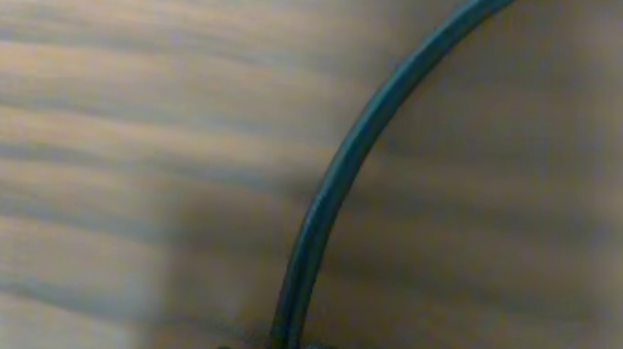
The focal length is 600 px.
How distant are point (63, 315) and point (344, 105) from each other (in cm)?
6.2

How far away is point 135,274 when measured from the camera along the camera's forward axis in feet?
0.337

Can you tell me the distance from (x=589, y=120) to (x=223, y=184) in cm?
6.3

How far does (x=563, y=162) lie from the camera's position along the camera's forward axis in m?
0.102

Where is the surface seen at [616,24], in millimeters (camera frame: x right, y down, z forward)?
(52, -26, 105)

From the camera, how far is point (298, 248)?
102mm

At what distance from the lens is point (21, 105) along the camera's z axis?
0.108 meters

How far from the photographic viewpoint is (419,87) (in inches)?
4.14

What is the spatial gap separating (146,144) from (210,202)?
0.053 feet

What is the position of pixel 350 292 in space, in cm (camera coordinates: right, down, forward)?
(0.6, 2.0, 10.1)

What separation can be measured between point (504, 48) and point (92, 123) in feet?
0.244

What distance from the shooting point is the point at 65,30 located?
110 millimetres

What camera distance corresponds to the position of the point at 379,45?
10.7cm

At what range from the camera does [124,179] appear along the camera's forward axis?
105 millimetres

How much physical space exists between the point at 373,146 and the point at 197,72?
3.4 cm

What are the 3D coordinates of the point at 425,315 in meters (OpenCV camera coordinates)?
(0.019, 0.023, 0.100)

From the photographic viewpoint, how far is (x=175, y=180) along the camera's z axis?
105mm

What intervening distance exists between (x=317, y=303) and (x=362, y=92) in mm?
37
